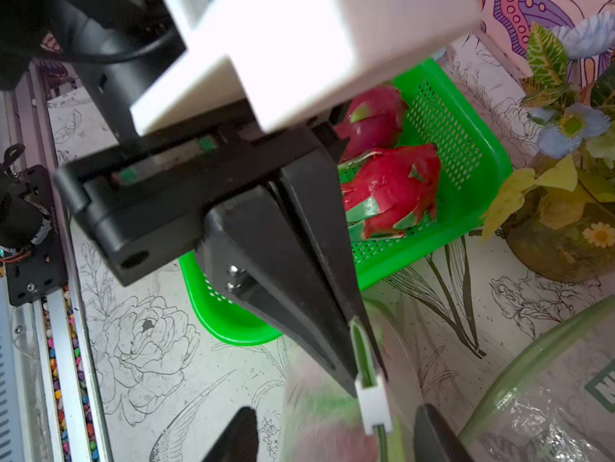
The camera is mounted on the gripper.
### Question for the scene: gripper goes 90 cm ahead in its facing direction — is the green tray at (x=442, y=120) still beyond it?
No

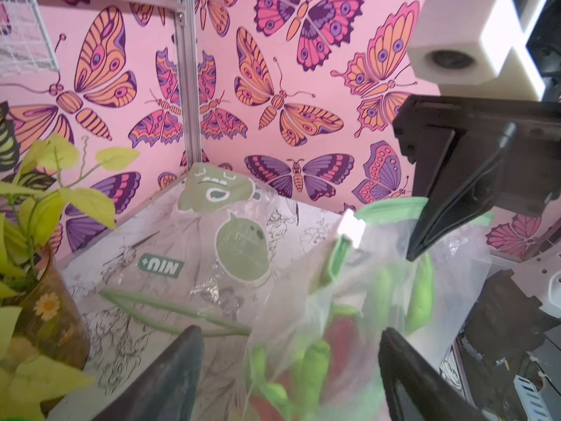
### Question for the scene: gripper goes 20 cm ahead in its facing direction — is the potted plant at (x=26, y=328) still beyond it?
No

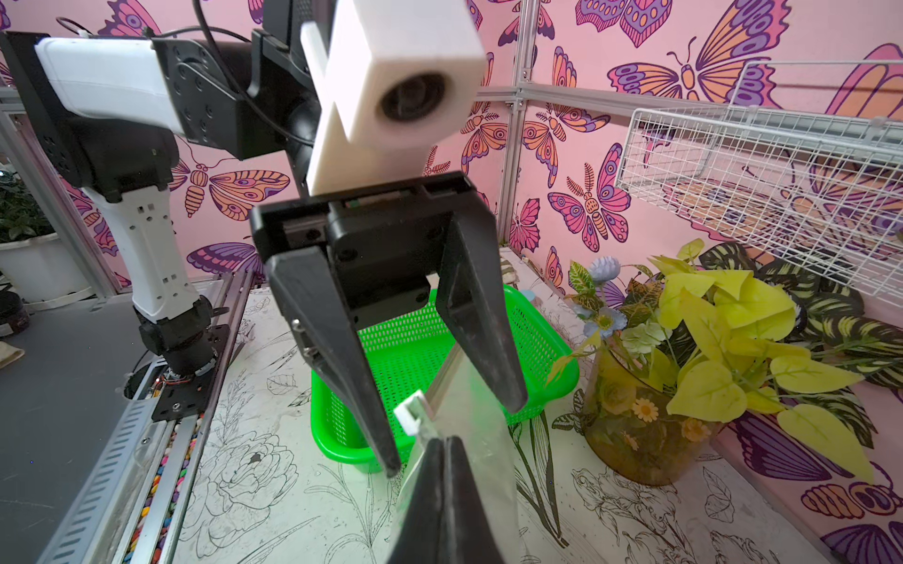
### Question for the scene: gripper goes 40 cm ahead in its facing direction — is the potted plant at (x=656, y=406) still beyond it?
No

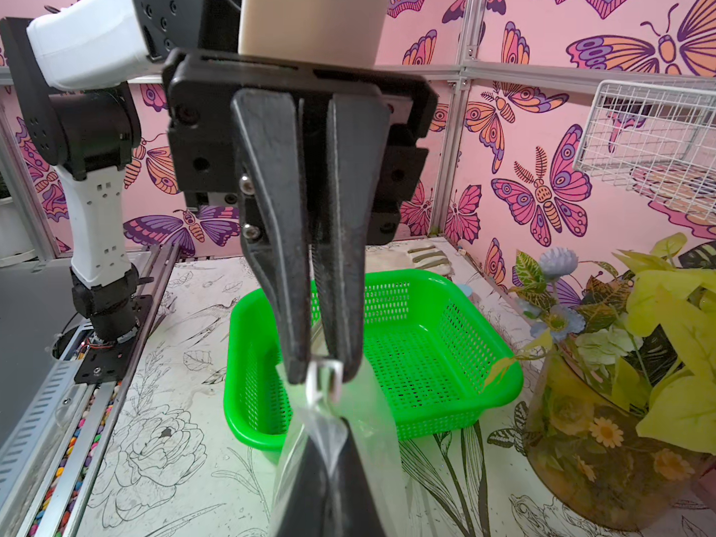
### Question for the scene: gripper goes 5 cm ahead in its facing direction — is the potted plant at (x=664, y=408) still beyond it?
Yes

